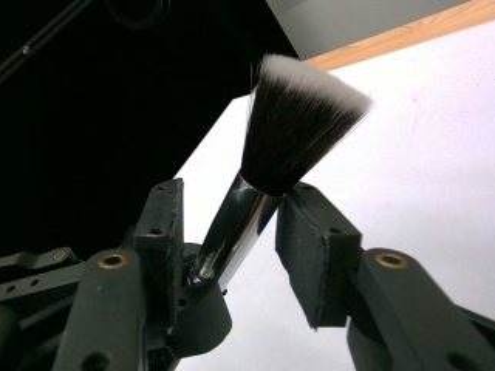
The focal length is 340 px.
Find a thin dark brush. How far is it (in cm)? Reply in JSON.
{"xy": [308, 107], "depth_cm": 7.5}
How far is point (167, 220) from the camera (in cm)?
7.8
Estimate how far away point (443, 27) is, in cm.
38.7
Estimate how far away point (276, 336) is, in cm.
24.2
